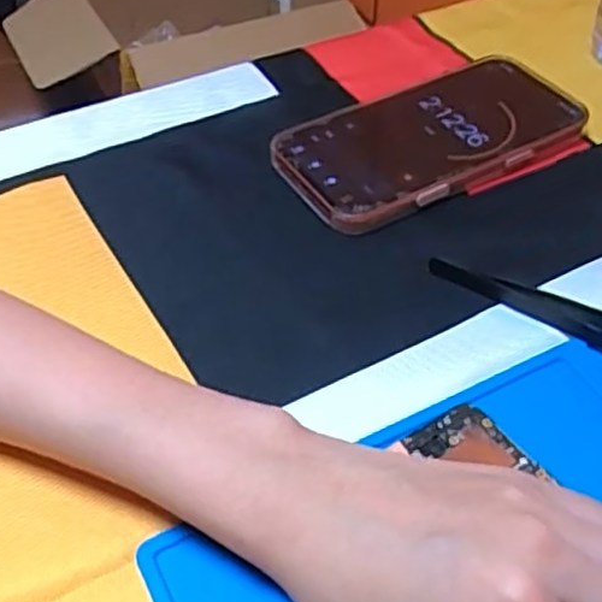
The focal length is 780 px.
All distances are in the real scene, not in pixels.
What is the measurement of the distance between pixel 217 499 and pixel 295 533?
1.05 inches

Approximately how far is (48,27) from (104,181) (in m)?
0.626

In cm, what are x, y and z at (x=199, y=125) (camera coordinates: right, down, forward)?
(-5.8, -10.0, 44.7)

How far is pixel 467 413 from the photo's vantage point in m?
0.297

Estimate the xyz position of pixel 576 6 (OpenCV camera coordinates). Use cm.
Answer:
(18.4, -19.7, 52.7)

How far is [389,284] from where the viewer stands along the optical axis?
0.354 m

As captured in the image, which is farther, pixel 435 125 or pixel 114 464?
pixel 435 125

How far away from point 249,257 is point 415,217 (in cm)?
8.7

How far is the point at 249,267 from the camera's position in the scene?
363 mm

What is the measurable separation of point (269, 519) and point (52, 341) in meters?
0.105

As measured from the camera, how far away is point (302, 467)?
24.0 centimetres

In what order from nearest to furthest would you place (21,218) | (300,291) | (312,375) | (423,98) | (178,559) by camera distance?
(178,559), (312,375), (300,291), (21,218), (423,98)

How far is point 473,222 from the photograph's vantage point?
389 millimetres

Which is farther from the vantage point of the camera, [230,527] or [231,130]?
[231,130]

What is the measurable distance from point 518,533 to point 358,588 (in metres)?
0.047

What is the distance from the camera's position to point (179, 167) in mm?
416

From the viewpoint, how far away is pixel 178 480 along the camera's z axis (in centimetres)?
24.0

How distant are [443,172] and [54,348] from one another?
216mm

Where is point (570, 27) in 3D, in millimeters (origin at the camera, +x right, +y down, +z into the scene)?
(177, -180, 517)

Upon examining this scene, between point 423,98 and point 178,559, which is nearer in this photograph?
point 178,559

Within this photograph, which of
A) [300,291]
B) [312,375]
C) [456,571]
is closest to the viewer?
[456,571]

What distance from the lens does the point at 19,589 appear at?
0.255 metres

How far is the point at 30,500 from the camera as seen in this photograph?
0.921 feet
